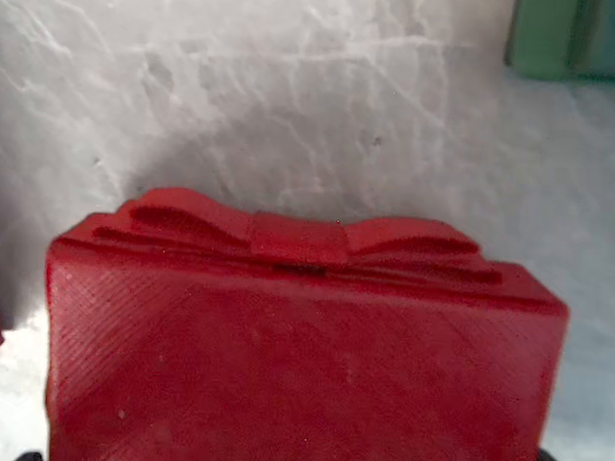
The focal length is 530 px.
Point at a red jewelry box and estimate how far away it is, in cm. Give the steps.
Location: (301, 387)
Edges: (51, 425), (540, 430)
Size in the image = √((540 - 51)² + (430 - 425)²) = 489 px
True size ≈ 7.9 cm
Distance = focal length × true size / size in the image = 530 × 7.9 / 489 = 8.6 cm
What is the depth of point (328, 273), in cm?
8.5
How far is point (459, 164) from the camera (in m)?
0.111
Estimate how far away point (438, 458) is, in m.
0.087
